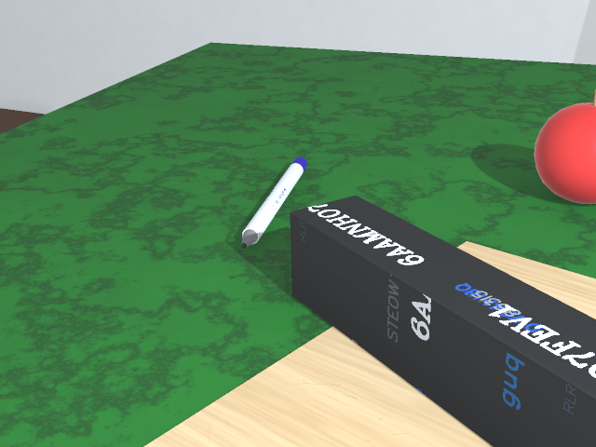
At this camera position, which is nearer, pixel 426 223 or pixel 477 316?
pixel 477 316

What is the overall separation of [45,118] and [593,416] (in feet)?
1.955

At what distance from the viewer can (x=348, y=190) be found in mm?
573

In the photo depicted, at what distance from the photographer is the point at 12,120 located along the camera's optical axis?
3.439 metres

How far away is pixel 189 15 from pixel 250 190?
2.591m

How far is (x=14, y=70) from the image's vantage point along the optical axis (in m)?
3.503

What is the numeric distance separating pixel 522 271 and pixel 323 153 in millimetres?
231

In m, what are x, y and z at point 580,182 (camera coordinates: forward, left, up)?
(0.515, -0.172, 0.025)

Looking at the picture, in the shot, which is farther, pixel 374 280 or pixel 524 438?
pixel 374 280

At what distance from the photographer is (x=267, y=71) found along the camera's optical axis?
900 mm

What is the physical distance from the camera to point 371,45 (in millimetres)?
2778

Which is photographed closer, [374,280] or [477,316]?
[477,316]

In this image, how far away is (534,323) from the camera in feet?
1.021

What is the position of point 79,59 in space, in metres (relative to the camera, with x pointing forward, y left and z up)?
(3.331, 0.861, 0.648)

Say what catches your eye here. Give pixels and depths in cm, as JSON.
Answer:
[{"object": "pen", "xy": [273, 203], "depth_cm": 52.9}]

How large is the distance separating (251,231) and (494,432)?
214 millimetres

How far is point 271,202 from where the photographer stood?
52.9cm

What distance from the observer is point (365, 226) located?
0.396m
